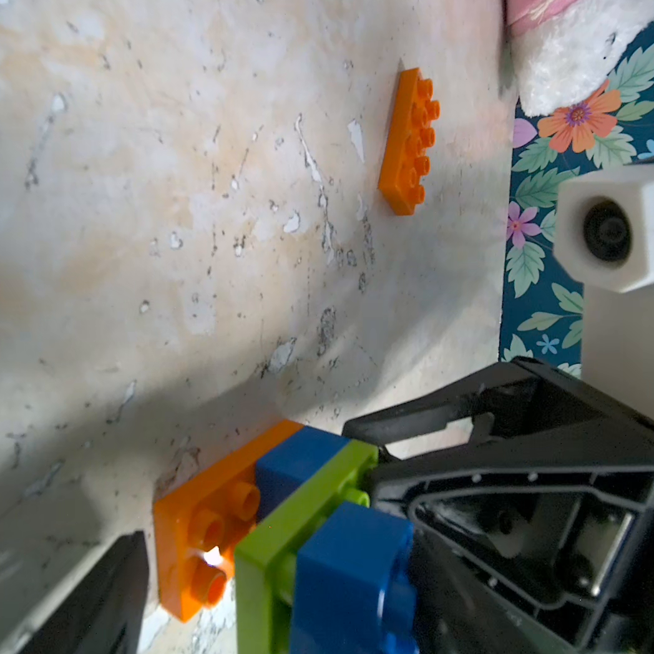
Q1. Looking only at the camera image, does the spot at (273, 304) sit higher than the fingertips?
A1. Yes.

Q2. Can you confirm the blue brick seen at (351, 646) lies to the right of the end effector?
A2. Yes.

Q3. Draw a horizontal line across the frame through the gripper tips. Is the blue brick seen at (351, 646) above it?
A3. No.

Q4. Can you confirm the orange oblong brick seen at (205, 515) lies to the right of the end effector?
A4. No.

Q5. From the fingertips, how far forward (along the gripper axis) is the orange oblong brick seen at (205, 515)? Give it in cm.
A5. 1.3 cm forward.

